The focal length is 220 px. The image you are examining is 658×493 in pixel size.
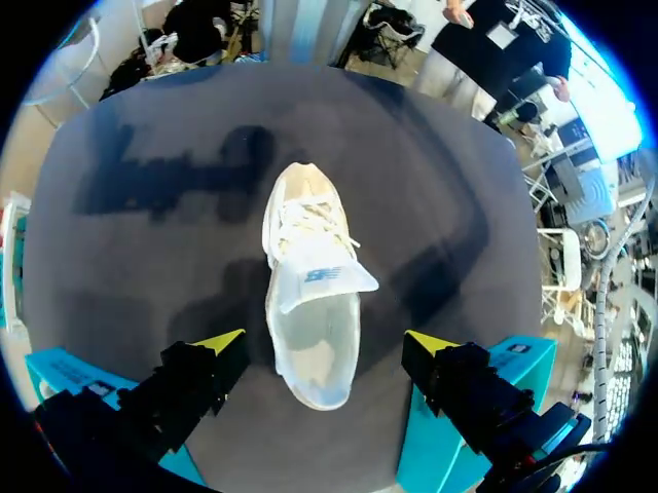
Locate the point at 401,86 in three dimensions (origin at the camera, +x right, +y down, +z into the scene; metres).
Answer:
(0.186, -0.413, 0.405)

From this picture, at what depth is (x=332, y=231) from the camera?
209 mm

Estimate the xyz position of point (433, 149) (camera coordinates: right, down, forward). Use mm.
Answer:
(226, -218, 387)

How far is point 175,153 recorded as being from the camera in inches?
10.47

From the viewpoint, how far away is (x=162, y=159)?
0.850 feet

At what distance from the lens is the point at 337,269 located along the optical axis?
0.149 meters

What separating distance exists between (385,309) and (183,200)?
342 millimetres

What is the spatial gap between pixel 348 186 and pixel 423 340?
27.8 centimetres

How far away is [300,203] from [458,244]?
31.8 cm

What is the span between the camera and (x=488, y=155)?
0.452m

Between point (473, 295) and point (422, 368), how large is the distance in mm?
378

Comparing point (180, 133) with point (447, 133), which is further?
point (447, 133)

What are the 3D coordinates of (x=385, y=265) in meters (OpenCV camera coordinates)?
(0.087, 0.021, 0.319)

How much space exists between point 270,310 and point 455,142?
1.777ft

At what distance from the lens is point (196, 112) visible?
281 mm

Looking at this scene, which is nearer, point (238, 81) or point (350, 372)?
point (350, 372)

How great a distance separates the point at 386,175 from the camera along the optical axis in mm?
344

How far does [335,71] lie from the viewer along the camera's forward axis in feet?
1.194

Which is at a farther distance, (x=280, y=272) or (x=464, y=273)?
(x=464, y=273)

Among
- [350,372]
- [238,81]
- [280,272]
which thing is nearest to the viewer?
[280,272]

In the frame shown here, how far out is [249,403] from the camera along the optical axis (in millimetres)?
244

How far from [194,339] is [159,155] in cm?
30.1

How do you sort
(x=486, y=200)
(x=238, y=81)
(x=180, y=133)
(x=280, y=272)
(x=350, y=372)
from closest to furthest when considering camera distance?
(x=280, y=272) < (x=350, y=372) < (x=180, y=133) < (x=238, y=81) < (x=486, y=200)
